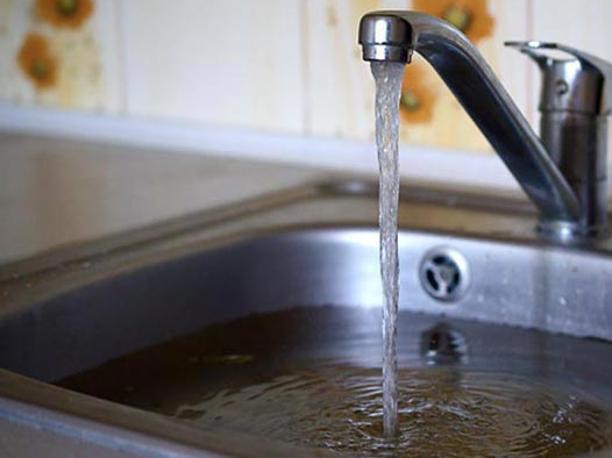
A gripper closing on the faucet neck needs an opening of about 24 mm.
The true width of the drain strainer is 30 mm.
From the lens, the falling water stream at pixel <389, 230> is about 975 mm away.
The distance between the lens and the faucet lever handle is 1069 mm.
